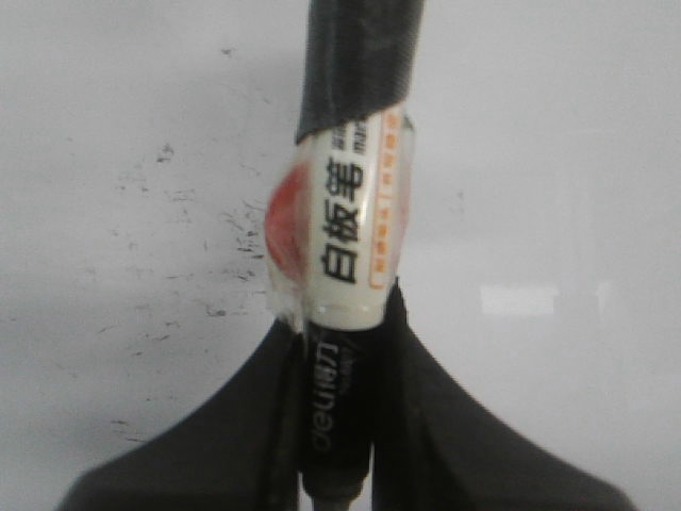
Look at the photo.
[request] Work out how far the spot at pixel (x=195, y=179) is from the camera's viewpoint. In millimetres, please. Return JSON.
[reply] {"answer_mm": 179}
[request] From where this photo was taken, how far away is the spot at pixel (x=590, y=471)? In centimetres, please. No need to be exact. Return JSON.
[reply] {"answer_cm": 26}
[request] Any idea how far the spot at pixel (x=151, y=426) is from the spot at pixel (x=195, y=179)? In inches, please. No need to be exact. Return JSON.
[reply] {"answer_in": 5}
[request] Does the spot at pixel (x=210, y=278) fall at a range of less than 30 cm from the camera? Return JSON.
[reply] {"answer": true}
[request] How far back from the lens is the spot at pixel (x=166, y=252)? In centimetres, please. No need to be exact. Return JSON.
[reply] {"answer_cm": 19}
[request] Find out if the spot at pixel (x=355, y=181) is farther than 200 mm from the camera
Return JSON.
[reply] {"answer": false}
